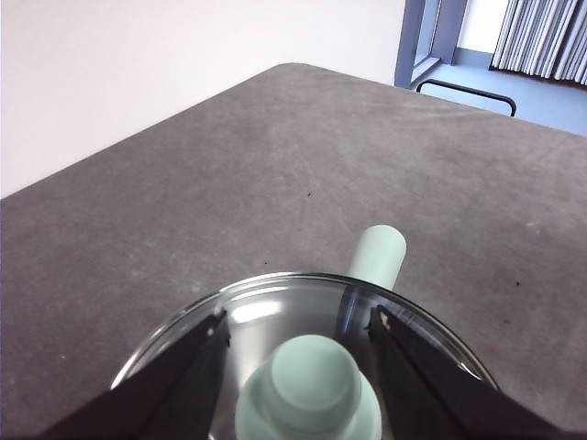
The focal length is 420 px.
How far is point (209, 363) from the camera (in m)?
0.103
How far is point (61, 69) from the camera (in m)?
0.489
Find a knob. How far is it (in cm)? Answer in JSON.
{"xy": [306, 390], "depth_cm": 12.7}
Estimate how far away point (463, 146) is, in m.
0.598
